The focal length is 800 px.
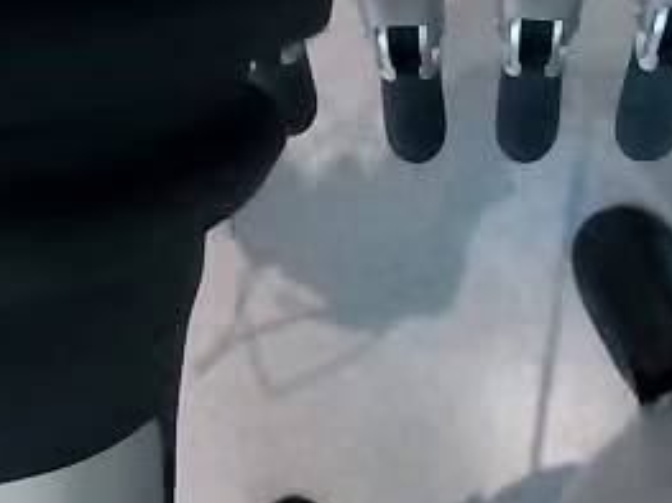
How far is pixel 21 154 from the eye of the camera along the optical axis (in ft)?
0.214

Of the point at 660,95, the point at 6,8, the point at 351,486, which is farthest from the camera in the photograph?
the point at 351,486

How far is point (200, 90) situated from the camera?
2.80 inches

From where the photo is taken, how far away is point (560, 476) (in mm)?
510

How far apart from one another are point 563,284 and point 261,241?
230 millimetres

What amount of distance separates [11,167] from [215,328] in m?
0.580

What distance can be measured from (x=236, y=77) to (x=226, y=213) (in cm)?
1.3

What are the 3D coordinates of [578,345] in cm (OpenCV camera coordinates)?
(15.7, 6.2, 51.0)

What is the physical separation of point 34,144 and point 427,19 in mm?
114

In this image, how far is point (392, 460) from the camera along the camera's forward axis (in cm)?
56.5

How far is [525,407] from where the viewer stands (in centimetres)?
52.4

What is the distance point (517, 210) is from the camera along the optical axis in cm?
53.3

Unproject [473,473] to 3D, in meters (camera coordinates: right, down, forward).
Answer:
(0.093, 0.152, 0.537)

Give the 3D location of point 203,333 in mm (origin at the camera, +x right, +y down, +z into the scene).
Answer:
(-102, 65, 644)

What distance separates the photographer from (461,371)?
21.42 inches

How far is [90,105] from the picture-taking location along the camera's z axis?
6.5 centimetres

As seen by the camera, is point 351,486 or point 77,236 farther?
point 351,486

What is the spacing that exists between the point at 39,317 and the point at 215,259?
0.568 m

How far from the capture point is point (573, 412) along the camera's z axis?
50.9cm

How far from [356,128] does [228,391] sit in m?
0.221

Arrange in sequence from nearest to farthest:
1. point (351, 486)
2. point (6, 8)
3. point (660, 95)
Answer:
1. point (6, 8)
2. point (660, 95)
3. point (351, 486)

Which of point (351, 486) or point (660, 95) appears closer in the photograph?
point (660, 95)
